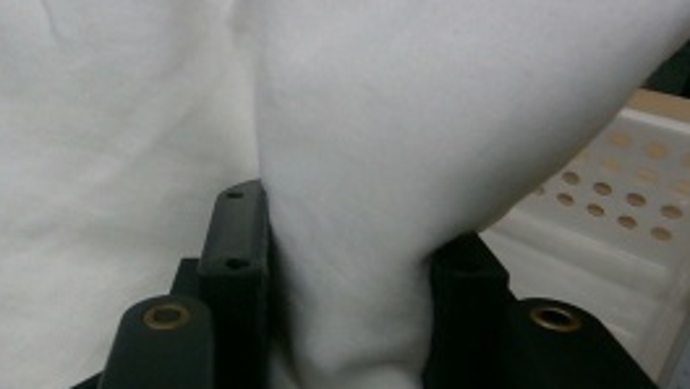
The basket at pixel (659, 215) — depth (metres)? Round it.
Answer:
0.29 meters.
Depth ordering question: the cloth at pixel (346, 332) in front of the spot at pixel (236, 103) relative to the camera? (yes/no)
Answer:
Yes.
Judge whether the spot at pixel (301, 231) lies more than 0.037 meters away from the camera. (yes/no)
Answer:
Yes.
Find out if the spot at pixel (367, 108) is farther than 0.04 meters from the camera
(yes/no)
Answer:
Yes.
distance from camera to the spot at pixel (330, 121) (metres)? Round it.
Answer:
0.09 meters.
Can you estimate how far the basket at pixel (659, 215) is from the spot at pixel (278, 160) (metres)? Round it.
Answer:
0.25 meters.
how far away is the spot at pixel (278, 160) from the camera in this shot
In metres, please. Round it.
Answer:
0.09 meters.
